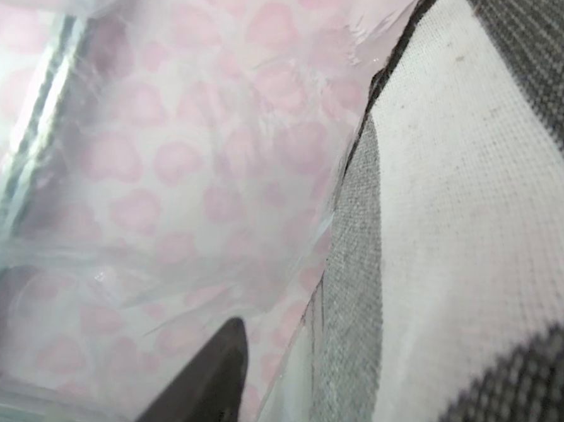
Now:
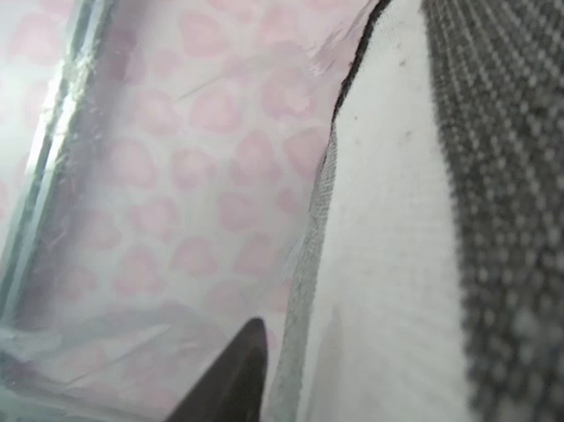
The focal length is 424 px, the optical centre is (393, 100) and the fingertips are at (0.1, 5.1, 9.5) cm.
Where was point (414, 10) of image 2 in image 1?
[465, 15]
